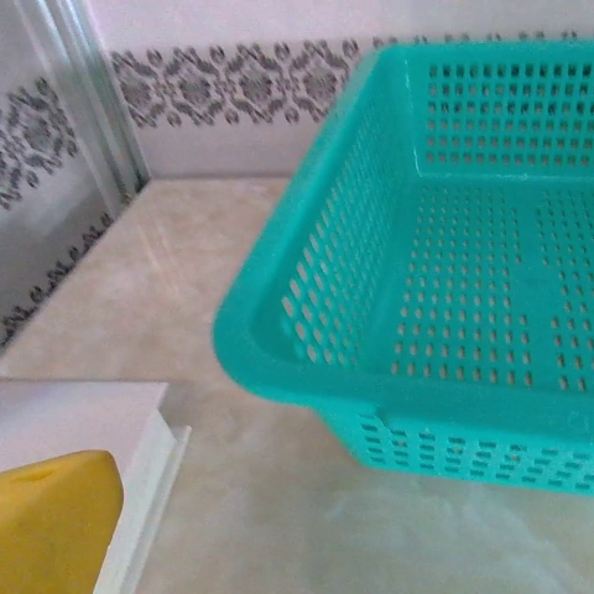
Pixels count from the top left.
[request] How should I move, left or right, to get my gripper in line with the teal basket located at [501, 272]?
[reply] Right
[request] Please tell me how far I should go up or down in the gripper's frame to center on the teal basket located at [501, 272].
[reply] Down 5.4 centimetres
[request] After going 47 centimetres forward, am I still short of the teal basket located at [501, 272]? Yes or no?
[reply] No
